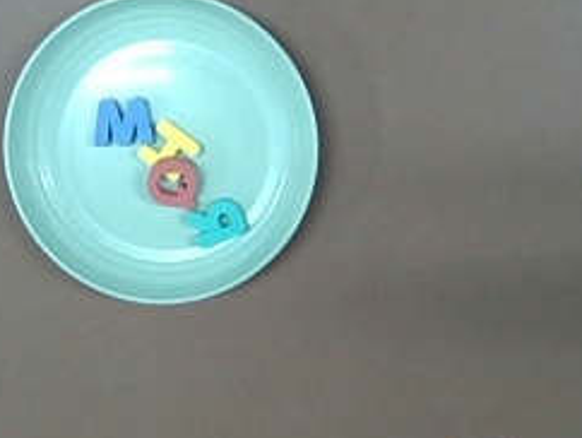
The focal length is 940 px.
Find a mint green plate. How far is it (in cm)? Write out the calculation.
Pixel: (54, 203)
Opposite edges: (3, 148), (318, 148)
Size in the image = 318 - 3 = 315 px
Physical size ≈ 20.0 cm
Depth = focal length · physical size / size in the image = 940 · 20.0 / 315 = 59.7 cm
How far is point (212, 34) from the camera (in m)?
0.60
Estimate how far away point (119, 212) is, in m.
0.61
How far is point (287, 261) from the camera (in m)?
0.62
